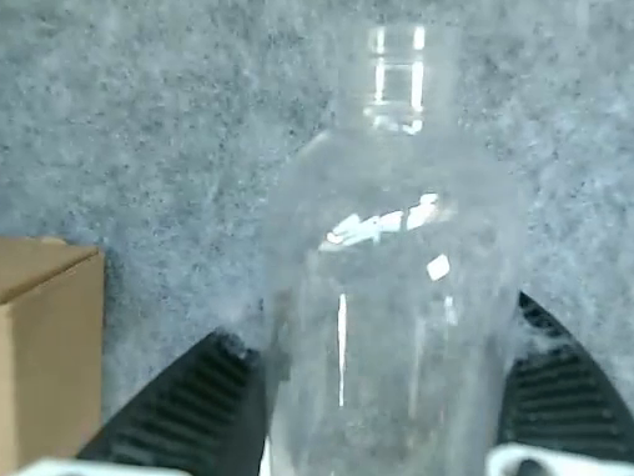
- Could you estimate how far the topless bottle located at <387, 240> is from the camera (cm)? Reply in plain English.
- From the viewpoint of this photo, the topless bottle located at <387, 240> is 12.7 cm away.
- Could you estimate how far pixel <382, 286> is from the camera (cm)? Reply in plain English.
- The estimated depth of pixel <382, 286> from the camera is 12.7 cm.
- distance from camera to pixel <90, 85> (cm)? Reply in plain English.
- Measured from the camera, pixel <90, 85> is 13.4 cm away.
